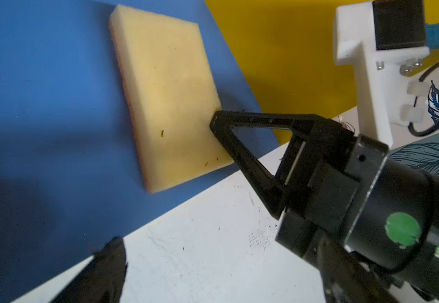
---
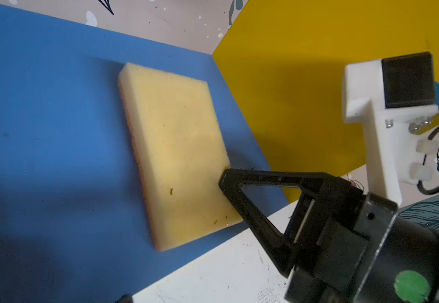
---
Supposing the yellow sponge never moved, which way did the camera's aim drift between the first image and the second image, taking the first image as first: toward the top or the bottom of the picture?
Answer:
the top
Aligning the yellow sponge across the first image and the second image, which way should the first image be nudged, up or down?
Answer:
down
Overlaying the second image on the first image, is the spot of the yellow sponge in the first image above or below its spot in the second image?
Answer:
above
